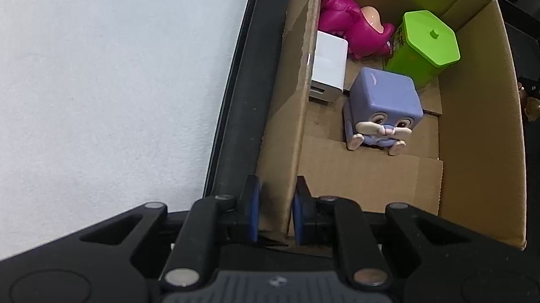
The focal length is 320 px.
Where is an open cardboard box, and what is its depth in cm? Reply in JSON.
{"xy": [482, 95], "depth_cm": 20.9}
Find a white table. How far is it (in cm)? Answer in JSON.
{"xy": [85, 13], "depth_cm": 24.6}
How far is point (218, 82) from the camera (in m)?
0.25
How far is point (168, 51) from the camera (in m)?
0.25
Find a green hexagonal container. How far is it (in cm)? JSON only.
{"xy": [427, 42], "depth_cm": 22.4}
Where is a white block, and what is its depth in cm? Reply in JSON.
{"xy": [328, 68], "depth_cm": 22.6}
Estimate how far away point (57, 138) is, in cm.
20.2
